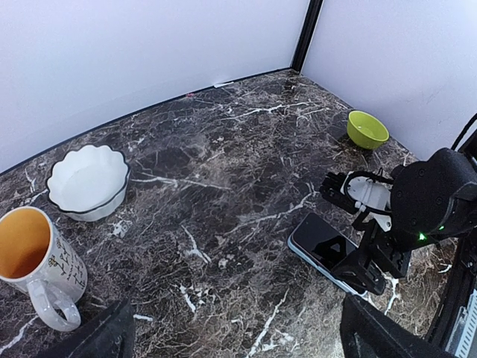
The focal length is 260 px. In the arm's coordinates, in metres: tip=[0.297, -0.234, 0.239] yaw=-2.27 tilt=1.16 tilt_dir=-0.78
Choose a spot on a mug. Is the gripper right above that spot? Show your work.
Mug: pixel (33, 257)
Spot straight below the gripper: (205, 350)
Error right in the picture: about -0.225 m
Error up in the picture: about 0.069 m
Picture right, in the arm's axes = (cos(yaw), sin(yaw)) = (cos(-2.27), sin(-2.27)) = (-0.644, -0.765)
Picture up, in the arm's axes = (-sin(yaw), cos(yaw)) = (0.765, -0.644)
Move = error right * picture right + error up * picture up = -0.225 * (-0.644, -0.765) + 0.069 * (0.765, -0.644) = (0.198, 0.128) m
New position = tip + move = (0.297, -0.234) + (0.198, 0.128) = (0.495, -0.106) m
Distance to move = sqrt(0.198^2 + 0.128^2) = 0.236 m
Lined up (within 0.02 m)? 0.236 >= 0.02, so no
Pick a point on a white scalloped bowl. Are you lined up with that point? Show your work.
White scalloped bowl: pixel (88, 181)
Spot straight below the gripper: (205, 350)
Error right in the picture: about -0.210 m
Error up in the picture: about 0.230 m
Picture right, in the arm's axes = (cos(yaw), sin(yaw)) = (cos(-2.27), sin(-2.27)) = (-0.644, -0.765)
Picture up, in the arm's axes = (-sin(yaw), cos(yaw)) = (0.765, -0.644)
Move = error right * picture right + error up * picture up = -0.210 * (-0.644, -0.765) + 0.230 * (0.765, -0.644) = (0.311, 0.013) m
New position = tip + move = (0.297, -0.234) + (0.311, 0.013) = (0.608, -0.221) m
Distance to move = sqrt(0.311^2 + 0.013^2) = 0.311 m
Lined up (within 0.02 m)? 0.311 >= 0.02, so no
